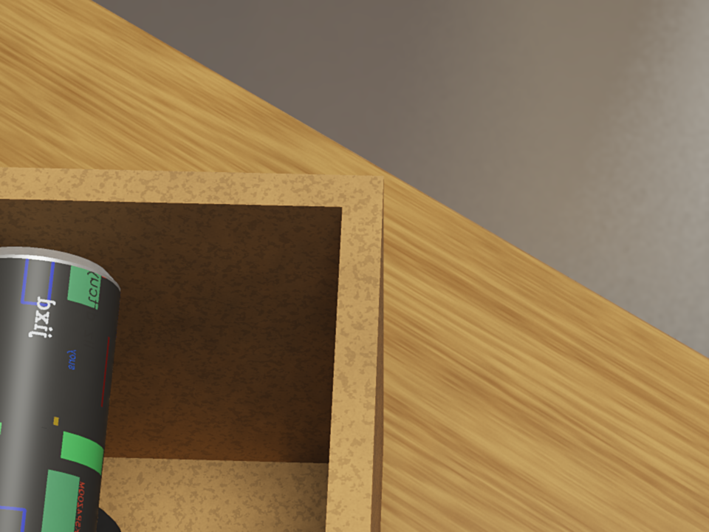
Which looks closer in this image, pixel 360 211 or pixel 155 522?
pixel 360 211

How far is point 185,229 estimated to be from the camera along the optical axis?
2.074 feet

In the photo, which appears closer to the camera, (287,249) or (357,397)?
(357,397)

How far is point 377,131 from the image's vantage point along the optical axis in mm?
1679

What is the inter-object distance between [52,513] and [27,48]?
363mm

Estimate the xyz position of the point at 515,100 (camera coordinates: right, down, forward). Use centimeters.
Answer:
(14.0, -14.3, 169.6)

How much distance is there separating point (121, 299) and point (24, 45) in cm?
25.3

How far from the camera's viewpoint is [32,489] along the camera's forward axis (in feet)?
1.857

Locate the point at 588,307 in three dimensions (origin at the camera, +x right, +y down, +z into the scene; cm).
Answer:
(9.6, 1.7, 79.9)

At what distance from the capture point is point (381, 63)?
172.2 centimetres

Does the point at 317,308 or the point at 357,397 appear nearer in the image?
the point at 357,397

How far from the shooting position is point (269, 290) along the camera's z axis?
0.659m

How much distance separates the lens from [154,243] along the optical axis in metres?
0.639

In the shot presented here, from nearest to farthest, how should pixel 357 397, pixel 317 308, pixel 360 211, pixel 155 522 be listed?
pixel 357 397 → pixel 360 211 → pixel 317 308 → pixel 155 522

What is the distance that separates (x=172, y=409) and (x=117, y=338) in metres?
0.050

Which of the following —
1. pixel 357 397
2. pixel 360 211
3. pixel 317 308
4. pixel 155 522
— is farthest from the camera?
pixel 155 522

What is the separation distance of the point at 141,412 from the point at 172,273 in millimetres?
95

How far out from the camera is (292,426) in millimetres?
734

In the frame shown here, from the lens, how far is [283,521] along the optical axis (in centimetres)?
74.2

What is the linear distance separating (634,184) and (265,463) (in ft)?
3.076

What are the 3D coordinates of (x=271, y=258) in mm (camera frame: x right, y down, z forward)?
(-27, -2, 644)

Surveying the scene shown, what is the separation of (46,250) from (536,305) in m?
0.267

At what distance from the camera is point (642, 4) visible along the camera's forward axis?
1758 millimetres
